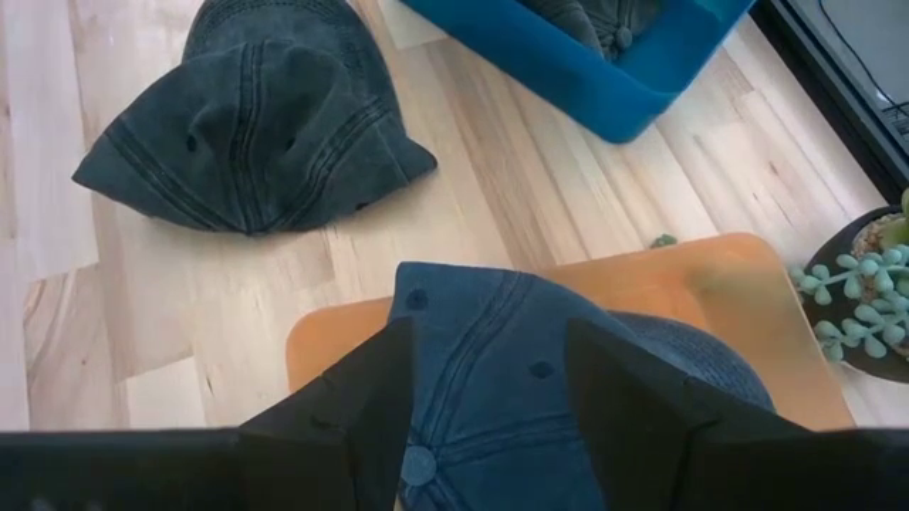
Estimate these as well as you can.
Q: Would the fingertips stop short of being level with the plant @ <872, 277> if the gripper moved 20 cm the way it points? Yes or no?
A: No
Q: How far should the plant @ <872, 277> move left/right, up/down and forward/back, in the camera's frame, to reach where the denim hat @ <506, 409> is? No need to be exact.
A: 19 cm left, then 6 cm down, then 3 cm back
